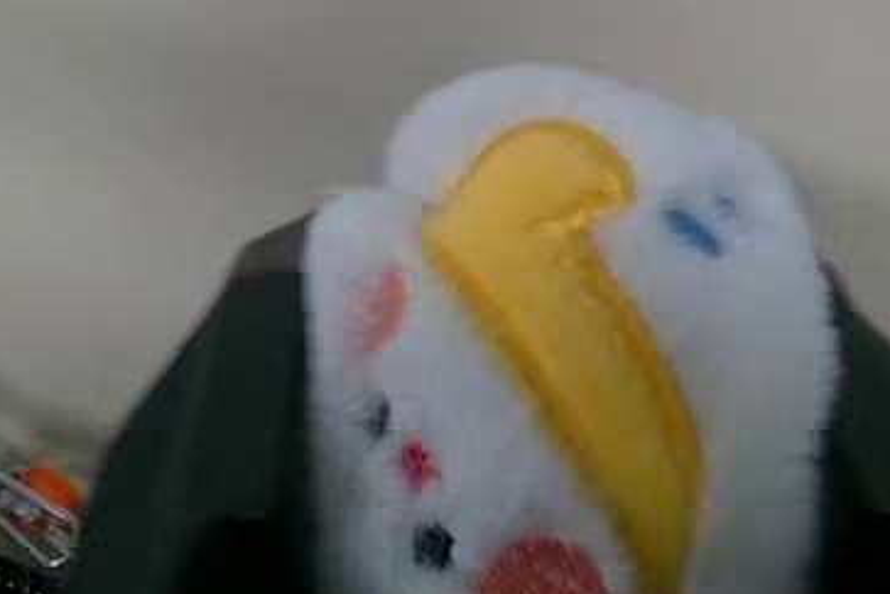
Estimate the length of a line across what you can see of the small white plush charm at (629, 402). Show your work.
True span ≈ 3.6 cm
Endpoints: (310, 402), (829, 402)
Apparent span = 829 - 310 = 519 px
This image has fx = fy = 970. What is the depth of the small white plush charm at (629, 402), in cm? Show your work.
Distance = focal length × true span / apparent span = 970 × 3.6 / 519 = 6.7 cm
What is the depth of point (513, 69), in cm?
8.7
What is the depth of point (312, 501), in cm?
6.7
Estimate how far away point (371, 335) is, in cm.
7.0
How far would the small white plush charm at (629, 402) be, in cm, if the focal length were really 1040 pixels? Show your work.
Distance = focal length × true span / apparent span = 1040 × 3.6 / 519 = 7.2 cm
